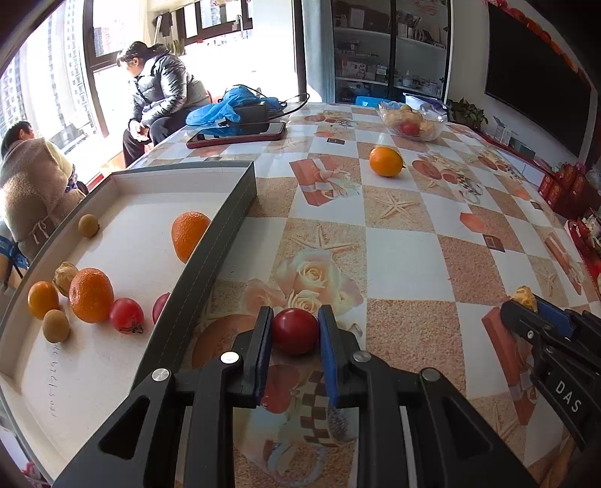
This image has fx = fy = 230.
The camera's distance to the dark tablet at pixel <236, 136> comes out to 317 mm.
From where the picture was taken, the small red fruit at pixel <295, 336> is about 103 mm away.
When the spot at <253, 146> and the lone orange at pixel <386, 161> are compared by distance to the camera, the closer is the lone orange at pixel <386, 161>.
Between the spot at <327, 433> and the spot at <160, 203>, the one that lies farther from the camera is the spot at <160, 203>.
